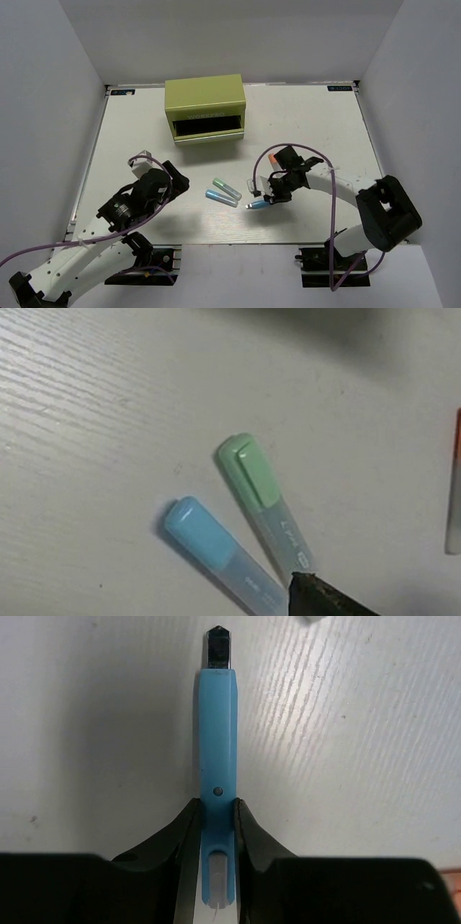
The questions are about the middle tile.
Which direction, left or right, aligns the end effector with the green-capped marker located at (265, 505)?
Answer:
right
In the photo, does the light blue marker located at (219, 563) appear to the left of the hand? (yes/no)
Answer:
No.
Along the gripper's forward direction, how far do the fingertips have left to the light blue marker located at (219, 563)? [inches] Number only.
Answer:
3.8
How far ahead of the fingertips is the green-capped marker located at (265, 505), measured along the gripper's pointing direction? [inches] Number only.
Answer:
5.2
